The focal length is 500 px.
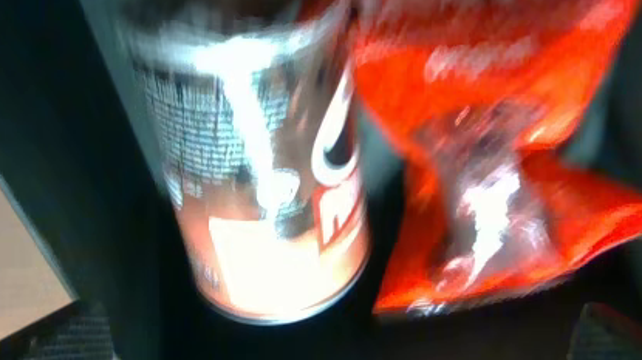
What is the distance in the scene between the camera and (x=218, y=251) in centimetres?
14.8

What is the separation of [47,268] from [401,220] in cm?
17.5

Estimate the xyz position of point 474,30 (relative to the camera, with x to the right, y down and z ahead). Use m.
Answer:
(0.046, -0.045, 0.147)

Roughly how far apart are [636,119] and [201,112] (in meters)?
0.156

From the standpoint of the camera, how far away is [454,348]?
192mm

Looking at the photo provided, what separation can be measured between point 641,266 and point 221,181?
165 millimetres

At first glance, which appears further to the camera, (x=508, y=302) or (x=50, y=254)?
(x=508, y=302)

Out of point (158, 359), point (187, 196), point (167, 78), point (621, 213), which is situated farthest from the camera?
point (158, 359)

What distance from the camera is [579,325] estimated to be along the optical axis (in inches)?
3.70

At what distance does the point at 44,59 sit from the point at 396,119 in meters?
0.107

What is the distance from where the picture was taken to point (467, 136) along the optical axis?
0.159m

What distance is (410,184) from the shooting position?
19.3cm

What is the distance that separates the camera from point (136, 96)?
0.191 meters

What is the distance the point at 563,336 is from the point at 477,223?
61 mm

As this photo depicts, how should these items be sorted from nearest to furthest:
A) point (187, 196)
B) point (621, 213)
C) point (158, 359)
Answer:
point (187, 196)
point (621, 213)
point (158, 359)

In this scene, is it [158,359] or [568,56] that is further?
[158,359]

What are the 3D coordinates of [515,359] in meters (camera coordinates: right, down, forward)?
(0.073, 0.066, 0.188)

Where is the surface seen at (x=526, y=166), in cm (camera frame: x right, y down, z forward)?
(6.9, -0.5, 16.5)

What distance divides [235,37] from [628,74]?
149 millimetres

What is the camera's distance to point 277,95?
0.388ft

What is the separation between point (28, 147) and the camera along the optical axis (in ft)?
0.433

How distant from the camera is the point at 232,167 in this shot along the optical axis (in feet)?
0.421

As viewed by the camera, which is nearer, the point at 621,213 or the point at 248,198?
the point at 248,198
